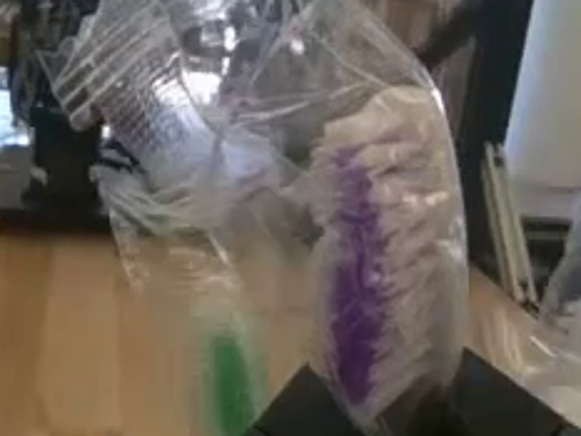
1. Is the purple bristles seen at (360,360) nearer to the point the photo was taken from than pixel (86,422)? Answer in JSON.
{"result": true}
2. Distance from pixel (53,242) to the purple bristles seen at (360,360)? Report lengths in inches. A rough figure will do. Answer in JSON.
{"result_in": 23}
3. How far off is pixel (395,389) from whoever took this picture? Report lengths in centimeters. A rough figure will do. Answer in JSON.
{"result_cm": 8}
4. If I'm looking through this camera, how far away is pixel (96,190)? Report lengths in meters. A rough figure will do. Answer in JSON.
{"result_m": 0.67}
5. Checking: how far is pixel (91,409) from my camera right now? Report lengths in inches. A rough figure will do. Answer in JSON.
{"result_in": 17}
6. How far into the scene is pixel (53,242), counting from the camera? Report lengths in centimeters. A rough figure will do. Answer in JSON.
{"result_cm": 64}
